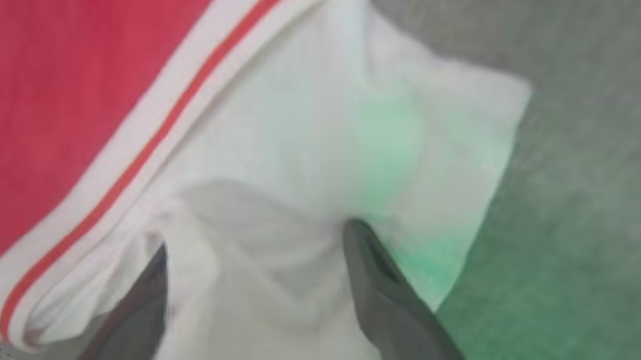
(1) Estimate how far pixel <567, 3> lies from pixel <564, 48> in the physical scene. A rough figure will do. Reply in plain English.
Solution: They're about 1 centimetre apart.
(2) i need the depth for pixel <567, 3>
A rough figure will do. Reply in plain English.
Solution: About 8 centimetres.
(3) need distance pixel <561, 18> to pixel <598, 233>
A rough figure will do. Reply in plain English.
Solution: About 4 centimetres apart.
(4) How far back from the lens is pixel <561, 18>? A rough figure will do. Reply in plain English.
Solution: Approximately 8 centimetres.
